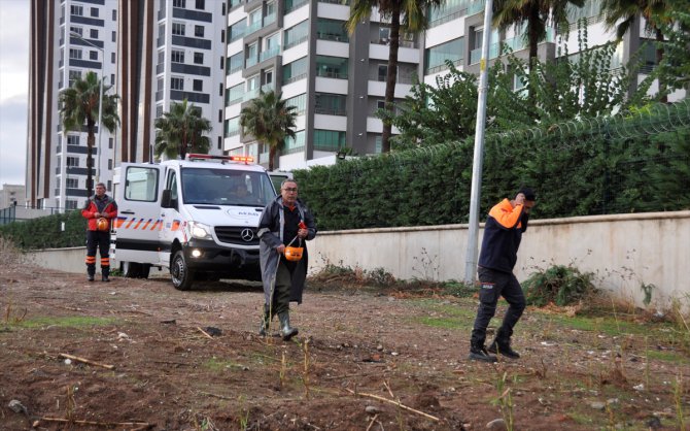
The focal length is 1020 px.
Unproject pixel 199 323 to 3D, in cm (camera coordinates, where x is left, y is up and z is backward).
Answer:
(177, -131, -1238)

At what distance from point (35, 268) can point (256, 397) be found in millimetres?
25022

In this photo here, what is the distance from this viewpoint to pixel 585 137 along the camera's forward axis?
58.0 ft

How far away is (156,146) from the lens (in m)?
70.1

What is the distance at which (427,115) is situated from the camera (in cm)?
2834

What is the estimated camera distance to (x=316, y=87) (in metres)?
67.9

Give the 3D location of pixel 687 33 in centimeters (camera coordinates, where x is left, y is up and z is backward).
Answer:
(-647, 343, -1928)

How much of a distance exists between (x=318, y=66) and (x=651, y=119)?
53.1m

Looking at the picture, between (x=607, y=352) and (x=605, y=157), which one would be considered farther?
(x=605, y=157)

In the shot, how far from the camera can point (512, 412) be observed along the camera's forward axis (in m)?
6.77

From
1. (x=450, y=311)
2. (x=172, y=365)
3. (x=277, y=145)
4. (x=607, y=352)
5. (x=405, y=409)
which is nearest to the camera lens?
(x=405, y=409)

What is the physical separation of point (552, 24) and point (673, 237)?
19.6 meters

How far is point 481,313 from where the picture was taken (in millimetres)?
9953

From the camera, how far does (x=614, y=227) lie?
16062 mm

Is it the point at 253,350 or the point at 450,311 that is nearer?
the point at 253,350

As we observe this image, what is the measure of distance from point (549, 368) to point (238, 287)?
12.4 m

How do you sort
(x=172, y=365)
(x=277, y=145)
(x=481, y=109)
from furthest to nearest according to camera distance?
(x=277, y=145) > (x=481, y=109) > (x=172, y=365)

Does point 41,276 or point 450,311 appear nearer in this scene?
point 450,311

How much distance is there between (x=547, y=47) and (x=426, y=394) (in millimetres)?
40802

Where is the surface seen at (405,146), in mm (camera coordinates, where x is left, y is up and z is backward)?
(-1637, 1860, -27719)

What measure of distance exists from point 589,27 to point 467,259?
2729 cm

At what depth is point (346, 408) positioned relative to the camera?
705 centimetres

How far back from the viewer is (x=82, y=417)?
6.99 m
